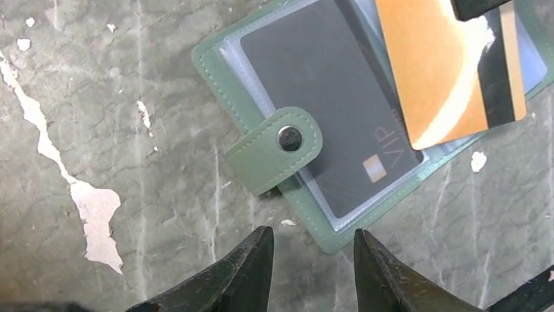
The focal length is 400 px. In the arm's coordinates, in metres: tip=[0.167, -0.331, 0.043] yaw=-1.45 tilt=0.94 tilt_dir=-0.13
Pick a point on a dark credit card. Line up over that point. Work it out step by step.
Dark credit card: at (314, 63)
Going straight down, the gripper lands at: (298, 235)
Gap right in the image ~ 0.004 m
Gap up in the image ~ 0.074 m
Image right, in the arm's axes = (cos(yaw), sin(yaw)) = (cos(-1.45), sin(-1.45)) = (0.121, -0.993)
Image up, in the arm's axes = (-sin(yaw), cos(yaw)) = (0.993, 0.121)
Move = gap right * image right + gap up * image up = 0.004 * (0.121, -0.993) + 0.074 * (0.993, 0.121) = (0.074, 0.005) m
Goal = tip + move = (0.167, -0.331) + (0.074, 0.005) = (0.241, -0.326) m
Length of the move = sqrt(0.074**2 + 0.005**2) = 0.074 m
Lined up before moving (within 0.02 m)? 0.074 >= 0.02, so no
